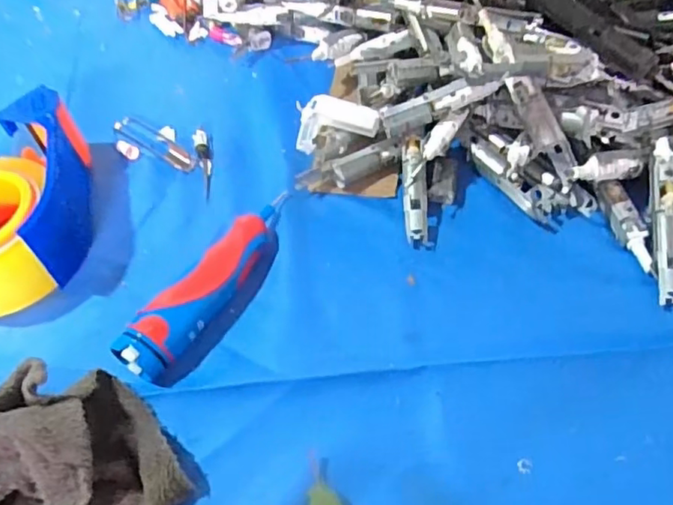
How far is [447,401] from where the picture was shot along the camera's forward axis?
33.4 centimetres

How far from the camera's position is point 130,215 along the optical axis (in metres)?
0.43

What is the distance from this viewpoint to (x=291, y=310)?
380mm

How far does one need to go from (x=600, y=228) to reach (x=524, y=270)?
6.3 centimetres

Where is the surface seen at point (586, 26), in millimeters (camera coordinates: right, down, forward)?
(180, -163, 421)

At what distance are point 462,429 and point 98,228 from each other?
0.939 ft

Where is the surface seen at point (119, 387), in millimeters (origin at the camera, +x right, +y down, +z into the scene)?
(-127, 79, 341)

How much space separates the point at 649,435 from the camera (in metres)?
0.32

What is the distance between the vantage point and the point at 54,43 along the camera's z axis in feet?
1.87

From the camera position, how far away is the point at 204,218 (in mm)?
429

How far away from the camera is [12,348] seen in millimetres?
366

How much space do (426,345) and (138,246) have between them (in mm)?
213

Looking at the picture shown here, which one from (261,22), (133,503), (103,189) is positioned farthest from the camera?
(261,22)

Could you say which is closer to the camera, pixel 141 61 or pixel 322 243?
pixel 322 243

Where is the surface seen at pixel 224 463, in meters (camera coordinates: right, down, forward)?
(-0.062, 0.116, 0.320)

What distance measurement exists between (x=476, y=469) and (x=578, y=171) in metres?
0.20

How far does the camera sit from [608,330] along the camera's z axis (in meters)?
0.36

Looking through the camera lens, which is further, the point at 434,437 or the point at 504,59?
the point at 504,59

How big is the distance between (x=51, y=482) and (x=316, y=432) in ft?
0.45

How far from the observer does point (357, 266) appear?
399 millimetres

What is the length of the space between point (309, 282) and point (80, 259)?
0.16m

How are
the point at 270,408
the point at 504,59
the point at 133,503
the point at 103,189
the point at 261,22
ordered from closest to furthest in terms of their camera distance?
the point at 133,503, the point at 270,408, the point at 504,59, the point at 103,189, the point at 261,22

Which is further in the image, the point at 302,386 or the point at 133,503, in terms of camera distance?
the point at 302,386
